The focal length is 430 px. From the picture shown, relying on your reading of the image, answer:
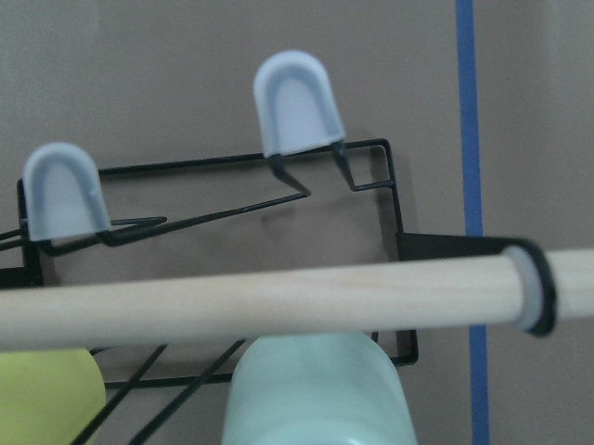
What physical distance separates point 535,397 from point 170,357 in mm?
223

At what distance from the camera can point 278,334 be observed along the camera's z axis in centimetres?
9.0

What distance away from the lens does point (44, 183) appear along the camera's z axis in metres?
0.112

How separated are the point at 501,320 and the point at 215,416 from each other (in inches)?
8.91

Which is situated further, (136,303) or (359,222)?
(359,222)

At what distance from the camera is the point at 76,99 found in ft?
0.904

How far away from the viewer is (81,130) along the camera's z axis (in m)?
0.275

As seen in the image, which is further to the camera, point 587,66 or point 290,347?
point 587,66

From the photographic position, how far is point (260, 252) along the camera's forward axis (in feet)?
0.872

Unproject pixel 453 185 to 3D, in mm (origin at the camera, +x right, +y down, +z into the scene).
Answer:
(95, -23, 261)

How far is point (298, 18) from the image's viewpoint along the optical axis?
0.267 meters

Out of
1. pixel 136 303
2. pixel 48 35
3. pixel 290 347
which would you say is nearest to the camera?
pixel 136 303

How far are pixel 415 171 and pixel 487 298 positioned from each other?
0.186 metres

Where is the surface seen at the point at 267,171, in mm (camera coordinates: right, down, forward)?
(-18, -33, 268)

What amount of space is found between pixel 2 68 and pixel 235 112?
0.515 ft

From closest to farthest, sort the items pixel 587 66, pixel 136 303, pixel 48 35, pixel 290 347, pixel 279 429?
pixel 136 303
pixel 279 429
pixel 290 347
pixel 587 66
pixel 48 35

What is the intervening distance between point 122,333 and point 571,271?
0.092 m

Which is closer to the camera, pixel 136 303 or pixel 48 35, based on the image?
pixel 136 303

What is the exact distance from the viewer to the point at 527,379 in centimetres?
25.7

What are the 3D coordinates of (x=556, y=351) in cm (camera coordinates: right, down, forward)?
(15.5, 7.6, 25.6)

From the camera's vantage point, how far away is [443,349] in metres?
0.260

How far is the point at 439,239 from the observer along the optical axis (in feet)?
0.520

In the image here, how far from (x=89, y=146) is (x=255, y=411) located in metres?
0.216
